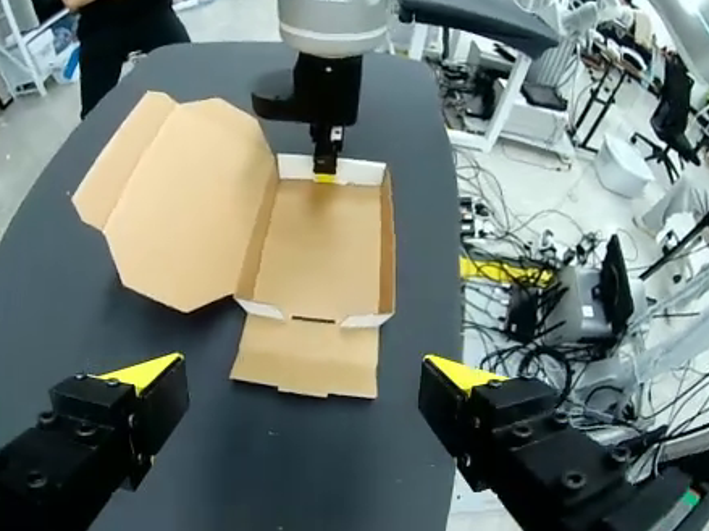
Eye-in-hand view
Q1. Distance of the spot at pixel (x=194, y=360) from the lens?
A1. Approximately 30.8 centimetres.

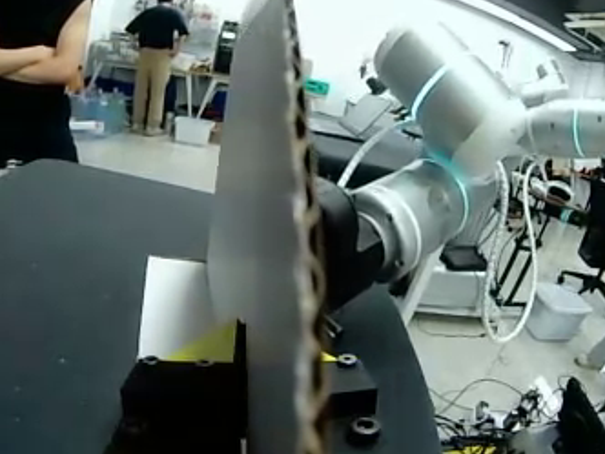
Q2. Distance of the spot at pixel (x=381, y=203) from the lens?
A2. Approximately 34.7 centimetres.

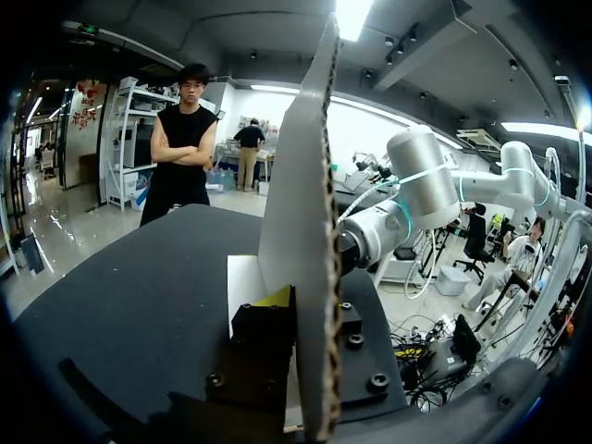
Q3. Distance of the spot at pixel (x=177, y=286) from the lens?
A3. Approximately 30.7 centimetres.

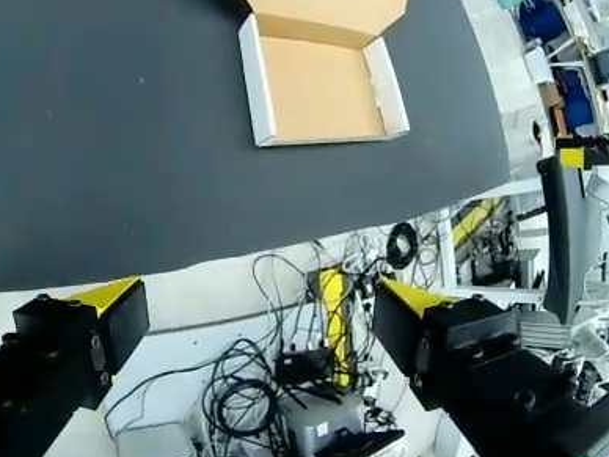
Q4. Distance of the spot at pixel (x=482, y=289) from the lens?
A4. Approximately 148.4 centimetres.

